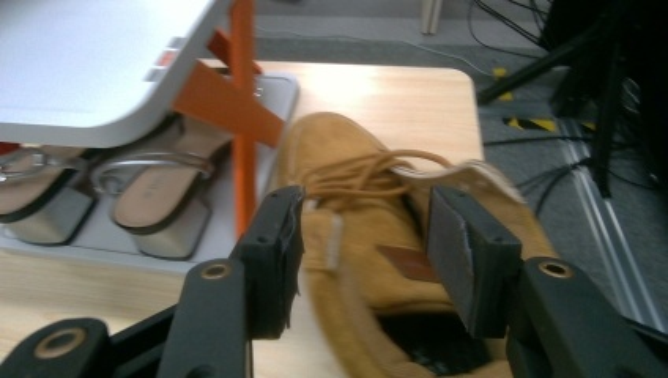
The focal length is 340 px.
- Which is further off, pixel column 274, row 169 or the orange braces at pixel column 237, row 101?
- Pixel column 274, row 169.
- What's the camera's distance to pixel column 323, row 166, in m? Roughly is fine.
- Approx. 0.27 meters.
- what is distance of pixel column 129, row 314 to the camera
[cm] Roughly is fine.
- Approx. 27 centimeters.
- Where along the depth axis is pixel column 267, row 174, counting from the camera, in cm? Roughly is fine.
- Approx. 33 centimeters.
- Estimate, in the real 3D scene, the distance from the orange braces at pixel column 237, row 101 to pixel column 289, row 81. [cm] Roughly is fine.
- Approx. 17 centimeters.
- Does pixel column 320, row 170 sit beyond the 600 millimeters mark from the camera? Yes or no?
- No.
